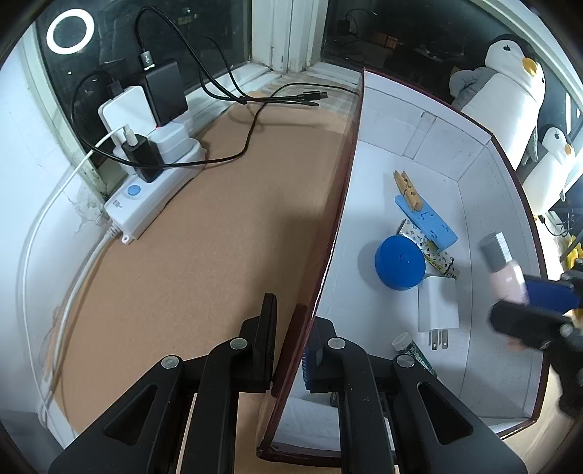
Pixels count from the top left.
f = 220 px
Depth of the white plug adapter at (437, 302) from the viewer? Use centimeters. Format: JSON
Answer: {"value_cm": 15.0}
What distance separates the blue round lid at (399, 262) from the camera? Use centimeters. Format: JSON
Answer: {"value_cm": 17.4}
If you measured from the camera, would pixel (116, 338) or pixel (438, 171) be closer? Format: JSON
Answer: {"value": "pixel (116, 338)"}
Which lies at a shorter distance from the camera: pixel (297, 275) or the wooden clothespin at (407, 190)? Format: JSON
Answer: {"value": "pixel (297, 275)"}
